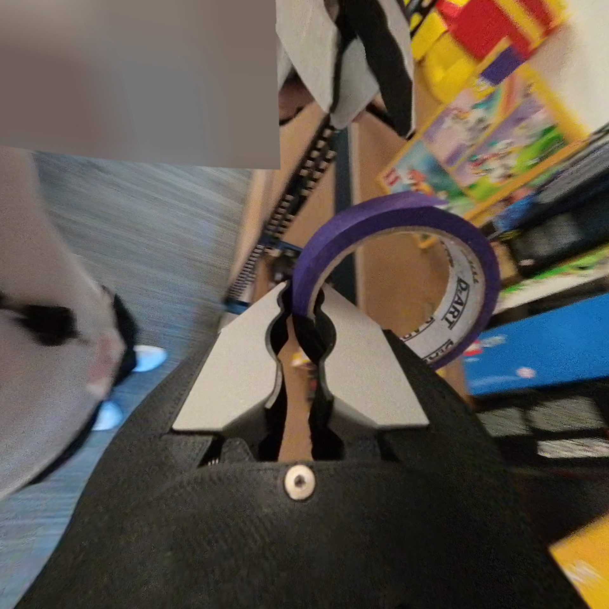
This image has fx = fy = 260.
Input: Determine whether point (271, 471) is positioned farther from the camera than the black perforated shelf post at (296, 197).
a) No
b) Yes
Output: a
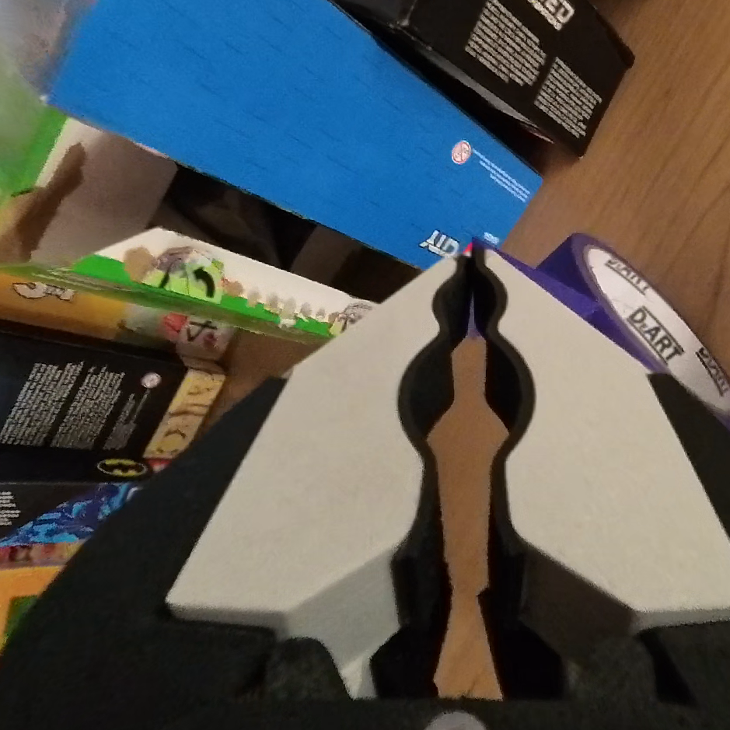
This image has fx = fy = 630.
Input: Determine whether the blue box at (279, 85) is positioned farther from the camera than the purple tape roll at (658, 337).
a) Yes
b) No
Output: a
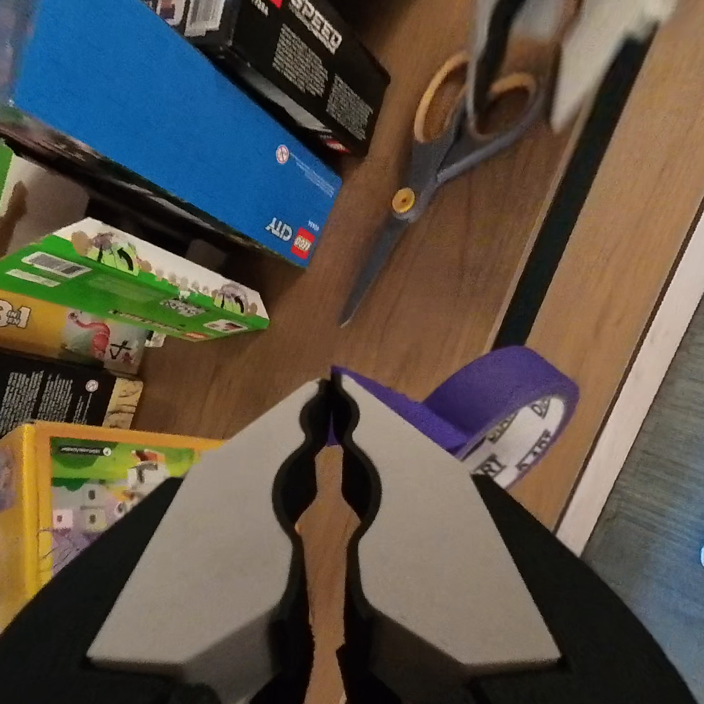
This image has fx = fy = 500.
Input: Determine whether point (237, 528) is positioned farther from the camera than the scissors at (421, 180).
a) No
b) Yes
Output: a
